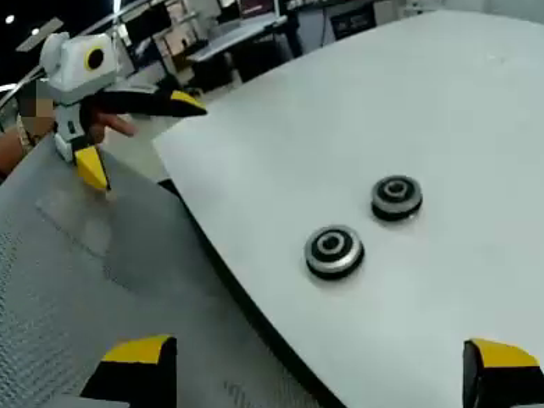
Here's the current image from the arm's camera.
If I'm looking through this camera, how far away is the spot at (518, 265)? Measure in cm. -> The depth is 15.1cm.
If I'm looking through this camera, how far away is the spot at (529, 2)? Measure in cm. -> The depth is 58.4cm.
If I'm looking through this camera, how far away is the spot at (512, 96)? Measure in cm. -> The depth is 29.5cm.
